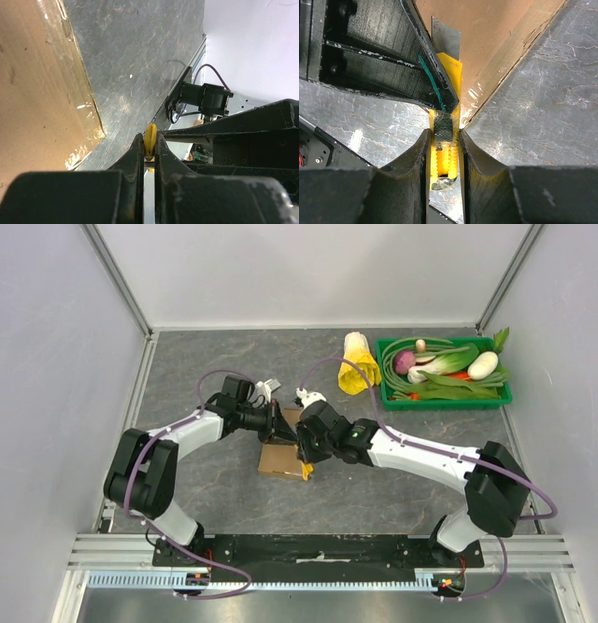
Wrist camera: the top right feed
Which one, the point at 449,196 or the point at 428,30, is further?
the point at 449,196

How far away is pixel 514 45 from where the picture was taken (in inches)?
7.17

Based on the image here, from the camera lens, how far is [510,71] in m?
0.189

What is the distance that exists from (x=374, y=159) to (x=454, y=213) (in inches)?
6.29

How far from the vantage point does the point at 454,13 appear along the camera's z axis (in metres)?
0.193

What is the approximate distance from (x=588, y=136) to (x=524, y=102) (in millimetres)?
83

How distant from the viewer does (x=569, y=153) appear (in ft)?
0.726

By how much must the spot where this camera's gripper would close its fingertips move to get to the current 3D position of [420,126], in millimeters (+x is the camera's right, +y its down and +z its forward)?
(-38, 3, 121)

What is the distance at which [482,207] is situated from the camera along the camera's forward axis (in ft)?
0.215

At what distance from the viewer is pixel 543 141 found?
226mm

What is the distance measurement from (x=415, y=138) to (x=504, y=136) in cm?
12.9

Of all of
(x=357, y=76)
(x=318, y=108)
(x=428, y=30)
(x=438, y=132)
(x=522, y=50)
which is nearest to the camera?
(x=357, y=76)

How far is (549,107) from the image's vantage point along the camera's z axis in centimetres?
21.7

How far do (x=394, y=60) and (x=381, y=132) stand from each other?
0.722 ft

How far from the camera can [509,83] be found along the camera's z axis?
223 millimetres

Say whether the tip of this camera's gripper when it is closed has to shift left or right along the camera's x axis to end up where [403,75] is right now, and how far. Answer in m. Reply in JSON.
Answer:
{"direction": "left", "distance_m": 0.023}

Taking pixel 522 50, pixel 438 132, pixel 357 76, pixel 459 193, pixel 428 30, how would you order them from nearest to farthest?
pixel 357 76 → pixel 438 132 → pixel 522 50 → pixel 428 30 → pixel 459 193

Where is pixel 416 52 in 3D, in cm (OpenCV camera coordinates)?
(-1.7, -3.3, 9.9)

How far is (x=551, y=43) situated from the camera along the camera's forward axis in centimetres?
20.2

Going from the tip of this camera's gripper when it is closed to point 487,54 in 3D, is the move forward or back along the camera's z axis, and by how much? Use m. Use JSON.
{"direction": "forward", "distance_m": 0.043}

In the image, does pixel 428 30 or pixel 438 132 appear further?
pixel 428 30

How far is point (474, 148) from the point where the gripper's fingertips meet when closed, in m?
0.049

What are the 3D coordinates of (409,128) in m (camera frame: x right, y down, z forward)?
(-0.057, 0.025, 0.276)

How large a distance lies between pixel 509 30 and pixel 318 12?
6.40 inches

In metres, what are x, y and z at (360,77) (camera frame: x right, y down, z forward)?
(-0.049, -0.019, 0.101)

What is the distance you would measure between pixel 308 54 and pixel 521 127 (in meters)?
0.221

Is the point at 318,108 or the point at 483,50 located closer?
the point at 483,50
